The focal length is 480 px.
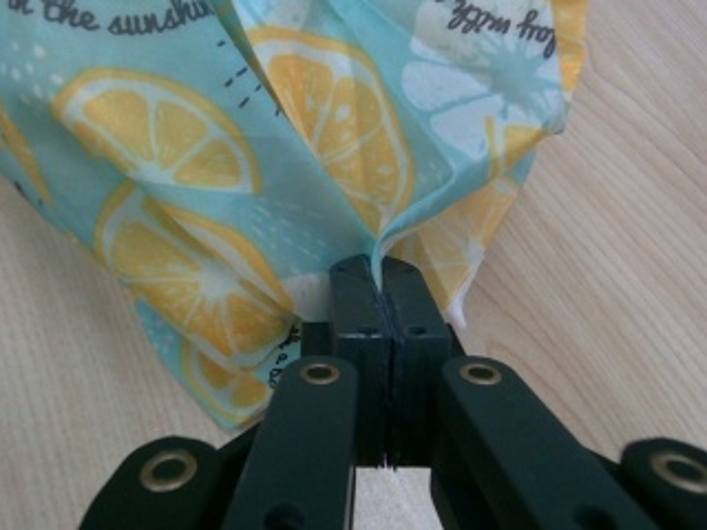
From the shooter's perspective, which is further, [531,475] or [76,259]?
[76,259]

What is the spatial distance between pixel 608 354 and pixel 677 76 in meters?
0.149

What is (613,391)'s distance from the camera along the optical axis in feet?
0.484

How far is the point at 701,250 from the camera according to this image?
179mm

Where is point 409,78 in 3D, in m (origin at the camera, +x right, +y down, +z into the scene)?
(0.013, -0.045, 0.115)

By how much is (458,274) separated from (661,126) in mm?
143

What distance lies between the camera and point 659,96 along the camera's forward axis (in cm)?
21.4

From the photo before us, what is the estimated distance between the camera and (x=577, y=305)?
15.7 cm

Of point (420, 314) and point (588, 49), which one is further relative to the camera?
point (588, 49)

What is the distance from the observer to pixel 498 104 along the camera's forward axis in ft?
0.377

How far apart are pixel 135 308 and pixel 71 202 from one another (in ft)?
0.103

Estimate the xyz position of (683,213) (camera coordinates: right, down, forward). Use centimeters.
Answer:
(12.3, -1.9, 18.6)

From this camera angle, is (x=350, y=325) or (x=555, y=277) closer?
(x=350, y=325)

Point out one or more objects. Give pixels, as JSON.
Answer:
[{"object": "cloth", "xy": [226, 166]}]

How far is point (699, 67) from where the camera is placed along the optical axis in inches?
9.04

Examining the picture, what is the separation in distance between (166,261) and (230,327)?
0.064 ft

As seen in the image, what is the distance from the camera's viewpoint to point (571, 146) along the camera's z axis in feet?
0.618

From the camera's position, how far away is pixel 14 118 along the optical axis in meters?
0.113
